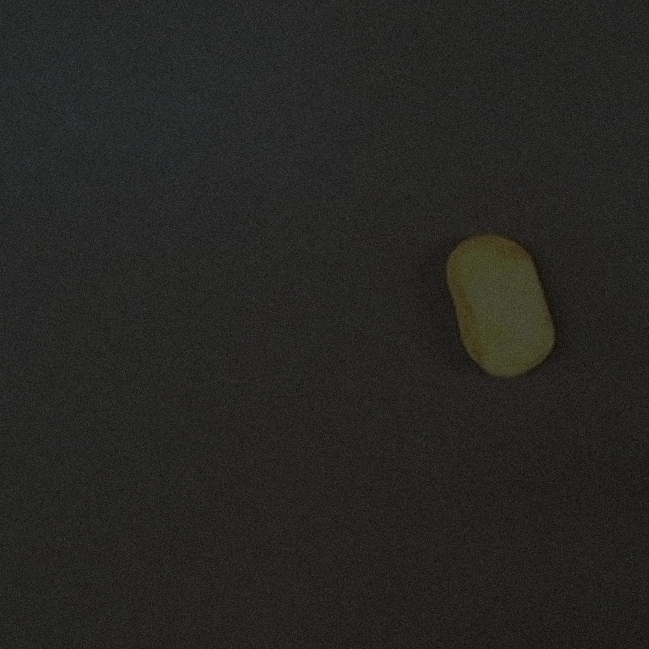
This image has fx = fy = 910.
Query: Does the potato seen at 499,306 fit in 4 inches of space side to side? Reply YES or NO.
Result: YES
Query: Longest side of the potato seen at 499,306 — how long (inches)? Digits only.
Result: 3.6
